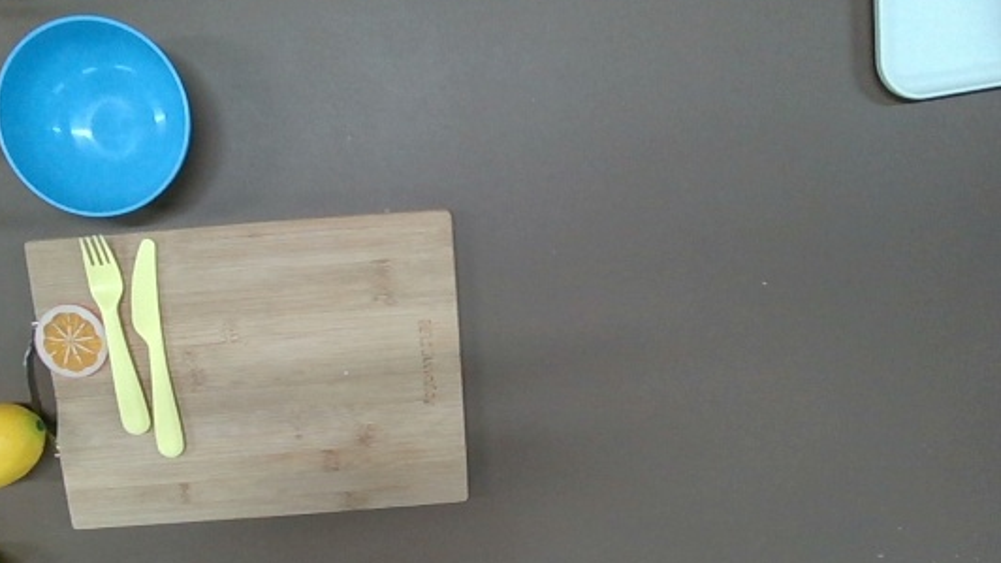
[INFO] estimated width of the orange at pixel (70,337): 5.3 centimeters
